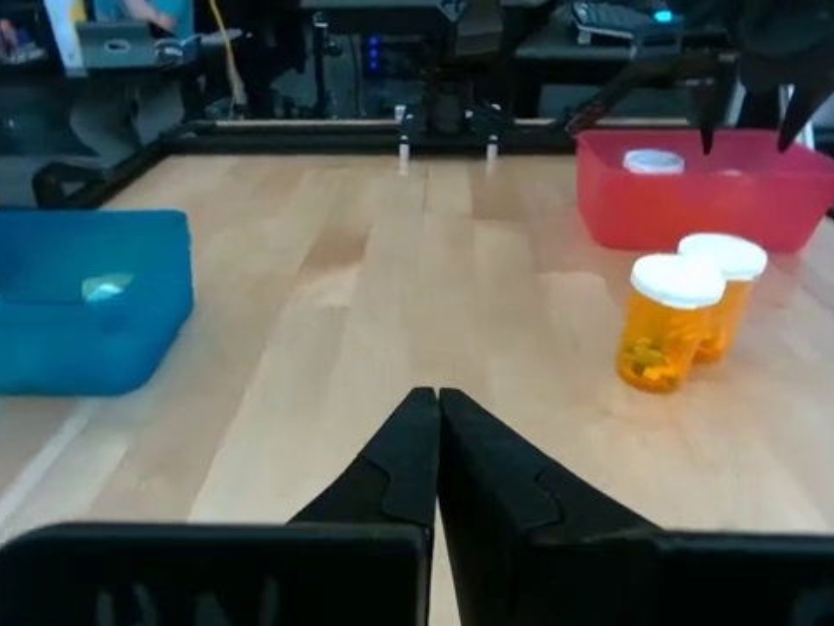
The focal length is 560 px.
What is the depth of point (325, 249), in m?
0.487
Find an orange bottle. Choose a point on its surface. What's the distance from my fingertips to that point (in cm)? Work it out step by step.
Where the fingertips would meet: at (437, 416), depth ≈ 11.0 cm
Orange bottle: at (676, 280), depth ≈ 29.7 cm
Ahead = object depth − fingertip depth = 29.7 − 11.0 = 18.7 cm
Right of the fingertips ≈ 14.4 cm
Down from the fingertips ≈ -3.9 cm
Total distance = √(ahead² + right² + down²) = √(18.7² + 14.4² + (-3.9)²) = 23.9 cm
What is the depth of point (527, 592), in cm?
5.7
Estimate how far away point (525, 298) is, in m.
0.411
